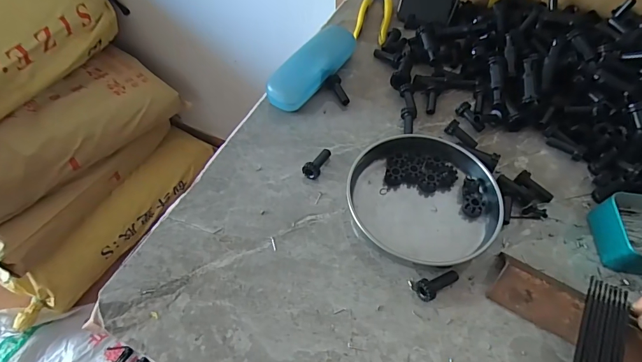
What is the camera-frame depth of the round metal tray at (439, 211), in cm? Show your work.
Edge pixels: (346, 200), (502, 200)
Real size across the view ≈ 15.1 cm
Size in the image = 502 − 346 = 156 px
Focal length ≈ 370 px
Depth = focal length × real size / size in the image = 370 × 15.1 / 156 = 35.8 cm
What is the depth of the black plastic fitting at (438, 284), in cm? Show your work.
Edge pixels: (416, 294), (458, 273)
Real size across the view ≈ 3.9 cm
Size in the image = √((458 − 416)² + (294 − 273)²) = 47 px
Depth = focal length × real size / size in the image = 370 × 3.9 / 47 = 30.7 cm
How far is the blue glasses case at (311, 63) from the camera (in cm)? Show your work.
Edge pixels: (272, 104), (348, 30)
Real size across the view ≈ 13.0 cm
Size in the image = √((348 − 272)² + (104 − 30)²) = 106 px
Depth = focal length × real size / size in the image = 370 × 13.0 / 106 = 45.4 cm
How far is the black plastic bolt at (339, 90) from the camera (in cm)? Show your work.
Edge pixels: (331, 75), (344, 106)
Real size across the view ≈ 4.0 cm
Size in the image = √((344 − 331)² + (106 − 75)²) = 34 px
Depth = focal length × real size / size in the image = 370 × 4.0 / 34 = 43.5 cm
